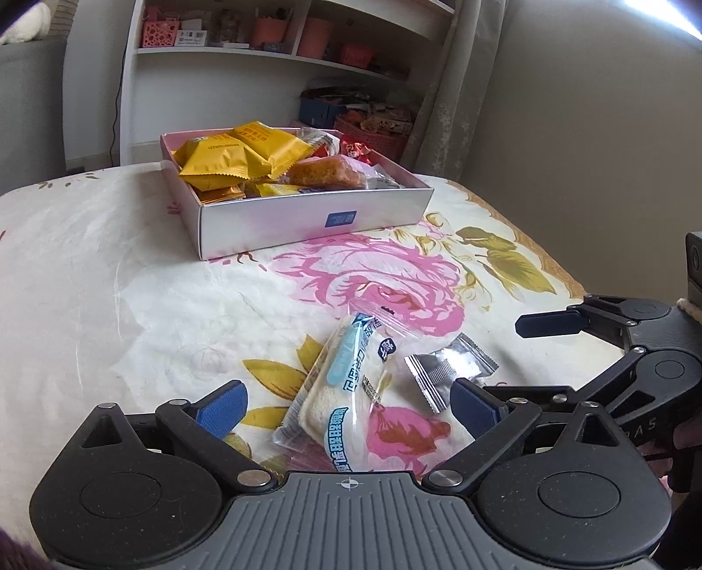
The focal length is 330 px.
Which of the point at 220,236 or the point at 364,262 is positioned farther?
the point at 364,262

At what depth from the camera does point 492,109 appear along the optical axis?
33.58 inches

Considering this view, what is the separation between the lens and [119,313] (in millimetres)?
170

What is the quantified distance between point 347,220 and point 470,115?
0.862 metres

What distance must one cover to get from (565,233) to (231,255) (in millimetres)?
929

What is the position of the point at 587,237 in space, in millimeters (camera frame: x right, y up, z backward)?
(670, 190, -744)

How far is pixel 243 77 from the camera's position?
903mm

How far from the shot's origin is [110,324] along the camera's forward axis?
0.162 metres

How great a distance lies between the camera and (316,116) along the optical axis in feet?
3.418

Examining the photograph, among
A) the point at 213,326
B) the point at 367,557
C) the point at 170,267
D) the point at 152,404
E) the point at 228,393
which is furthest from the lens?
the point at 170,267

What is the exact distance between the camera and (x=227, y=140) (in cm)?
22.5

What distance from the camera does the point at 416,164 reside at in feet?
3.019

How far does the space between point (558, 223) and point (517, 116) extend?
35.7 centimetres

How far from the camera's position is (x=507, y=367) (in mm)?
228

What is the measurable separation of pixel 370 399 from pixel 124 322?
6.11 inches

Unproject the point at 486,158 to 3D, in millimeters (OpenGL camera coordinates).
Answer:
(444, 479, -938)

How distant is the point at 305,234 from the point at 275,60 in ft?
3.463

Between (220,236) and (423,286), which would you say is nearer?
(220,236)

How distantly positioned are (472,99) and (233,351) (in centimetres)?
101.9

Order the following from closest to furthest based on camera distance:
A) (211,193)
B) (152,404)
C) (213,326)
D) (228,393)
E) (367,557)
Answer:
(367,557)
(228,393)
(152,404)
(213,326)
(211,193)

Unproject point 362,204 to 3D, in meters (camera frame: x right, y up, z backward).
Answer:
(0.010, 0.090, -0.286)

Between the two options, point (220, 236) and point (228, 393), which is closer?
point (228, 393)

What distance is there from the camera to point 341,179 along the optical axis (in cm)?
28.4
